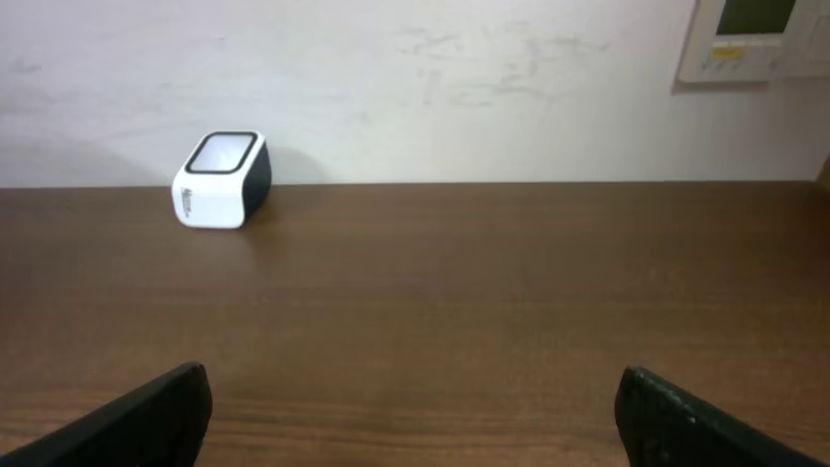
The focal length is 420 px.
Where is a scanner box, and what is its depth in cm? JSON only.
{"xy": [222, 179], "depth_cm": 49.7}
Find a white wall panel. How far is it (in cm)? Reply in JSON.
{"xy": [759, 39], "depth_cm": 53.2}
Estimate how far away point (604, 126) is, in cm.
59.4
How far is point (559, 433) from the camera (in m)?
0.269
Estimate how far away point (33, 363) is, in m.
0.330
